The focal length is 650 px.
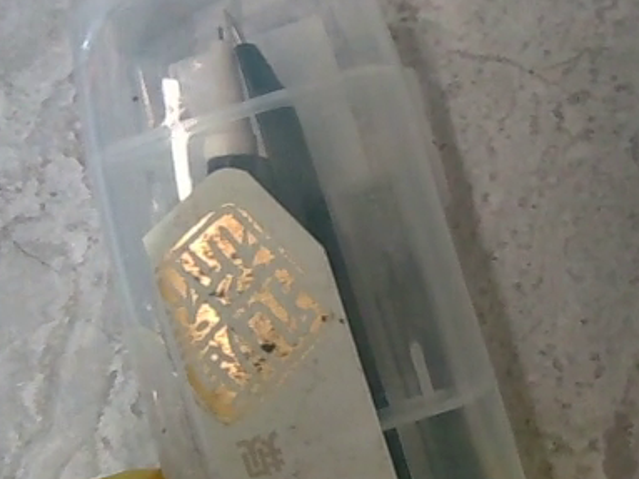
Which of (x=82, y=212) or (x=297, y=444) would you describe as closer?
(x=297, y=444)

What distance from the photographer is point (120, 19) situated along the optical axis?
105mm

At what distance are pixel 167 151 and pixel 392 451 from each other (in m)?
0.051

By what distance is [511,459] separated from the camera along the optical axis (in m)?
0.096

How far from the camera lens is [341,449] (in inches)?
3.34

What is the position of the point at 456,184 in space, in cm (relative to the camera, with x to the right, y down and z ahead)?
(2.1, -0.8, 9.8)

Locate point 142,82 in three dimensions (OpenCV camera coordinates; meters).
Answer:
(-0.026, -0.024, 0.103)

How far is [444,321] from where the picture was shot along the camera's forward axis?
0.315ft

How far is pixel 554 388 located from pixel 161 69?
7.7 cm

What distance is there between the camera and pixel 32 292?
0.353 feet

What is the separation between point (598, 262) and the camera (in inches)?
3.73

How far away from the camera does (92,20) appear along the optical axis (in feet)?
0.346

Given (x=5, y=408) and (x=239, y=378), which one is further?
(x=5, y=408)

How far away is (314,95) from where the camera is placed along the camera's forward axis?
0.098 metres

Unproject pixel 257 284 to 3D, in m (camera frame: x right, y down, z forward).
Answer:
(-0.008, 0.006, 0.087)

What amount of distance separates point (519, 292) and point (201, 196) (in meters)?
0.049

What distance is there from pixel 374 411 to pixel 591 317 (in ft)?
0.123

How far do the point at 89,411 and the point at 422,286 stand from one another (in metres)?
0.056

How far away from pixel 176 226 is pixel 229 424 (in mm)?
27

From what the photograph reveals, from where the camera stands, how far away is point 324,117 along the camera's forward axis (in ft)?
0.321

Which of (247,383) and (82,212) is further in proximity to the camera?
(82,212)
